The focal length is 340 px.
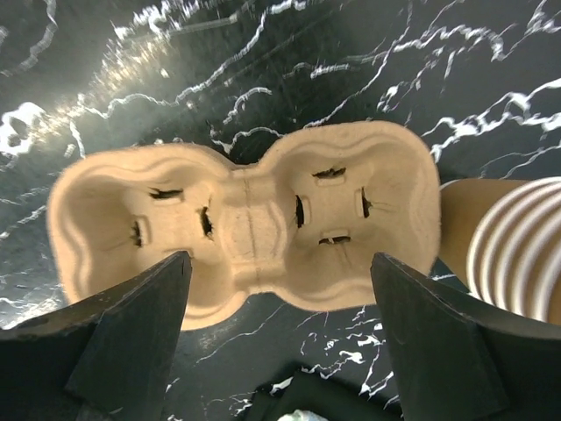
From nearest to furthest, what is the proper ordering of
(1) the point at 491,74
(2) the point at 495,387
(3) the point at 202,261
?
1. (2) the point at 495,387
2. (3) the point at 202,261
3. (1) the point at 491,74

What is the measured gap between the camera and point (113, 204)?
0.675 feet

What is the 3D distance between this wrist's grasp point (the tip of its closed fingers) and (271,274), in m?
0.050

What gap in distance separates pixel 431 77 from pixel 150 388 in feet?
0.841

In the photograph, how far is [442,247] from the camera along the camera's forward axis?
0.219 meters

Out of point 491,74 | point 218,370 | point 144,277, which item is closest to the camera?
point 144,277

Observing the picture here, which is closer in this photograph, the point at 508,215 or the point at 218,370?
the point at 508,215

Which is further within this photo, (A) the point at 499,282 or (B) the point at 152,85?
(B) the point at 152,85

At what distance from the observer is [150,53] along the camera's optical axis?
23.4 cm

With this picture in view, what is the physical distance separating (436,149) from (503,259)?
121mm

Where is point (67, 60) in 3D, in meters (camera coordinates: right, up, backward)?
(-0.148, 0.105, -0.232)

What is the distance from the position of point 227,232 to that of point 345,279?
7.4 cm

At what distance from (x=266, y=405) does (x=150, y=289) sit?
0.237 metres

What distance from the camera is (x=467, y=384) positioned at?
0.233ft

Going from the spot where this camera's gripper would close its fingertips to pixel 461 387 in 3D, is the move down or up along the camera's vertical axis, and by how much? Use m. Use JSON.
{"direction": "down", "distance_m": 0.018}

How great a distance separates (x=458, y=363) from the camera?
7.5cm

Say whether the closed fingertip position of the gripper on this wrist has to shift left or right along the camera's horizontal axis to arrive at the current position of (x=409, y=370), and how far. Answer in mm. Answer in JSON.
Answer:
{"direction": "right", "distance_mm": 40}

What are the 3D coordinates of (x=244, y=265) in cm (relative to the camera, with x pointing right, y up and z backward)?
(-2.2, -2.8, -19.1)

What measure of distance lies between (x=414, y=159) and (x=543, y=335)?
5.66 inches

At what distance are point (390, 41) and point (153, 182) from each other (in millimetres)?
187

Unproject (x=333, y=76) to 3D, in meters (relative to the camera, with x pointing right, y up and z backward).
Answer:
(0.035, 0.098, -0.244)

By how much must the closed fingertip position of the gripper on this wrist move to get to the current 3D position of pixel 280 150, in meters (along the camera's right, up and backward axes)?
(0.000, 0.052, -0.029)

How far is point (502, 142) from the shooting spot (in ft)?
0.857

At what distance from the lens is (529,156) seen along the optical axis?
265 mm

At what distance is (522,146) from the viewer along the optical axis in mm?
263

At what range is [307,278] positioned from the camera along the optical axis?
20.5 cm

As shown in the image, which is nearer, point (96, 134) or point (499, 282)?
point (499, 282)
